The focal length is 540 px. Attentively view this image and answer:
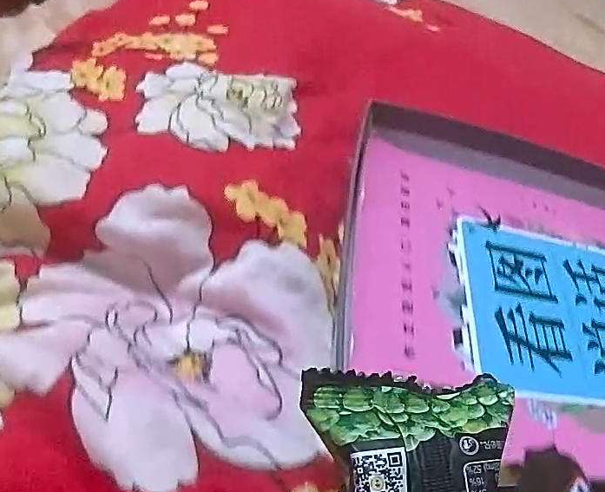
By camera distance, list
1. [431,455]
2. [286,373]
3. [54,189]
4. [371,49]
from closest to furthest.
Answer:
[431,455], [286,373], [54,189], [371,49]

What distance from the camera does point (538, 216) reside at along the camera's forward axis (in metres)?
0.309

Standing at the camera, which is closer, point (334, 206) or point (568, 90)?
point (334, 206)

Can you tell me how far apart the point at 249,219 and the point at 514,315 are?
5.28 inches

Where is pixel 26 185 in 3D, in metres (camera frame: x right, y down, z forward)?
(-0.131, -0.034, 0.230)

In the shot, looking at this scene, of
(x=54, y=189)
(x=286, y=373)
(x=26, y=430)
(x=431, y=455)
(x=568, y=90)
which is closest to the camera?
(x=431, y=455)

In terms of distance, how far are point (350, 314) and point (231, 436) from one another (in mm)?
74

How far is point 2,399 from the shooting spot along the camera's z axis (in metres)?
0.174

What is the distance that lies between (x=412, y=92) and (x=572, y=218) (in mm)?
159

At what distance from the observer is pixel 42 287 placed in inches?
8.84

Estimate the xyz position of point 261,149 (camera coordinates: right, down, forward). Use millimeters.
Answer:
(-22, -50, 275)

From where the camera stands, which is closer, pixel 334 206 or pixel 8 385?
pixel 8 385

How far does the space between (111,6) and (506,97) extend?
36.6 cm

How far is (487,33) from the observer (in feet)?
1.824

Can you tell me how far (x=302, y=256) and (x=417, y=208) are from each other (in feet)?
0.287

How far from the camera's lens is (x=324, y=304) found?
0.228m

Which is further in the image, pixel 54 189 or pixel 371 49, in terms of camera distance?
pixel 371 49

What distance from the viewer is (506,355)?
0.745 feet

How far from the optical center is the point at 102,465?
5.98 inches

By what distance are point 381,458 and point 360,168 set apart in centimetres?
20.5

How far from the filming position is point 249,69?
0.364 metres

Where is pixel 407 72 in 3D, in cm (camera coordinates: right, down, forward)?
(7.9, -14.6, 42.4)

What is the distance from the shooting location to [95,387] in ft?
0.551
